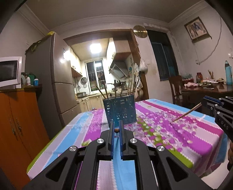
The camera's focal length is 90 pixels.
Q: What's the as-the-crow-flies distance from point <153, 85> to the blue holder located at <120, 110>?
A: Approximately 1.51 m
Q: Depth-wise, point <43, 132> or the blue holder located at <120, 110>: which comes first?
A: The blue holder located at <120, 110>
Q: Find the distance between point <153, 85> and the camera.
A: Approximately 1.69 m
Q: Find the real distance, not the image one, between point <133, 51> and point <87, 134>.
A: Approximately 1.85 m
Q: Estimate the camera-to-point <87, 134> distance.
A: Approximately 0.39 m
